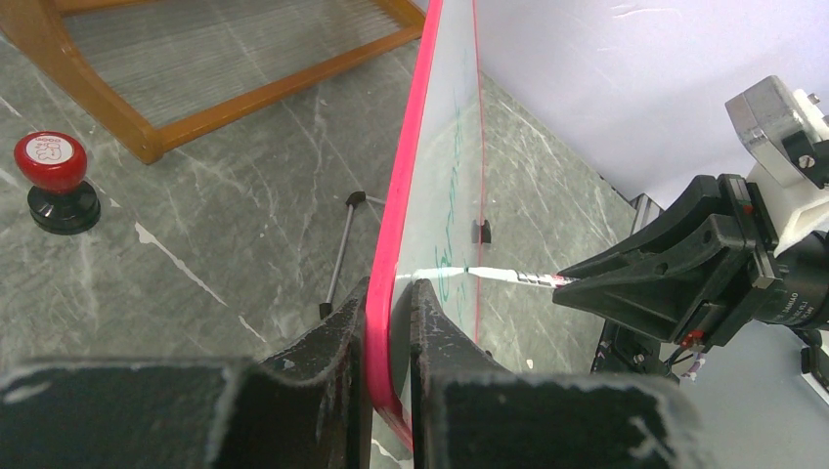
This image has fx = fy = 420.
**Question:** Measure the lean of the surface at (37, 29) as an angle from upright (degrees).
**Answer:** 1°.

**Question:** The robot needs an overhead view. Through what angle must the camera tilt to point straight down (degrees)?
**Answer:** 43°.

